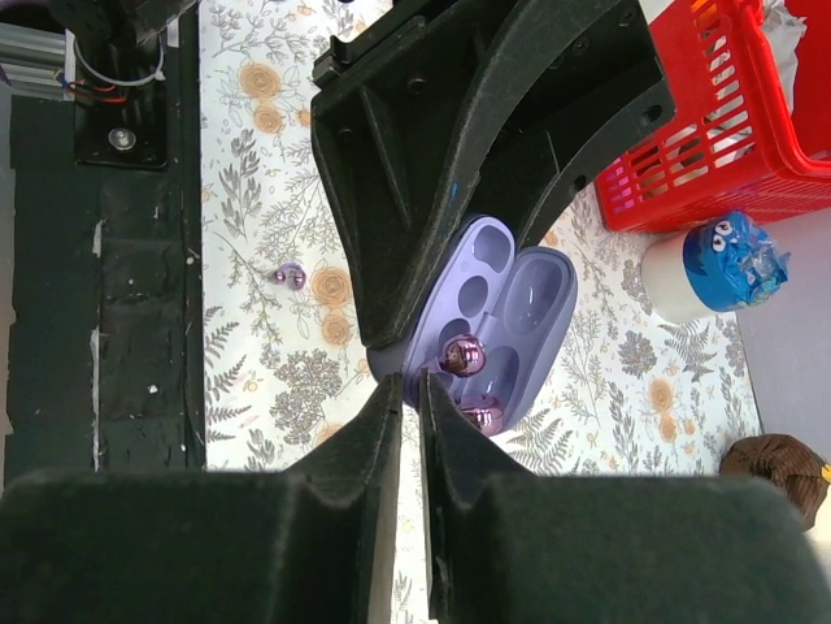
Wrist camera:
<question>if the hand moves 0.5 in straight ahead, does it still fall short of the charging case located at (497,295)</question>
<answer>Yep</answer>
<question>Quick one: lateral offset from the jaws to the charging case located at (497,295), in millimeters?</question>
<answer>Right 28 mm</answer>
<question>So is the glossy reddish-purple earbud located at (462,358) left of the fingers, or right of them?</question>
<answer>Right</answer>
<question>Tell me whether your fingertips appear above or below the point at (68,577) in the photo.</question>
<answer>Above</answer>
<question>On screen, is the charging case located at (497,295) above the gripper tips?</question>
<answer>Yep</answer>
